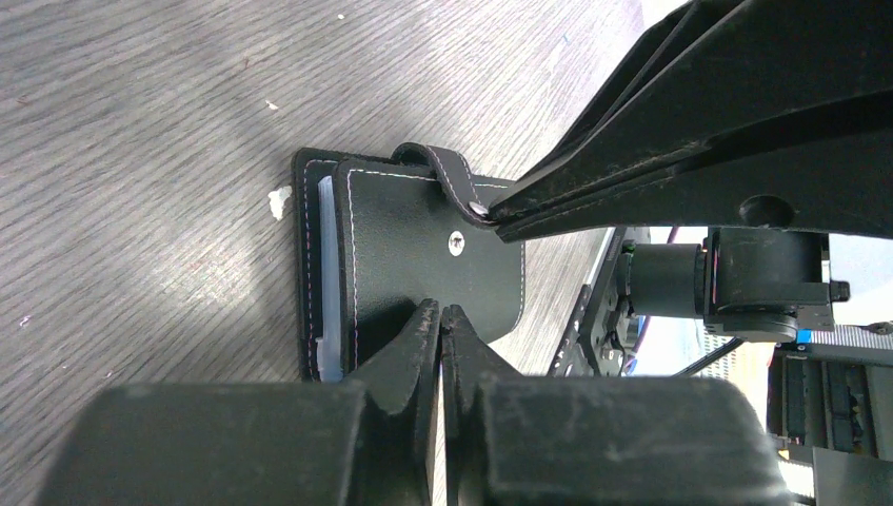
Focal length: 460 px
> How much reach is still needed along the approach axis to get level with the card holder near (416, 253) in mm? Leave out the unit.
11
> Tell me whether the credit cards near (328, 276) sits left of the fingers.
yes
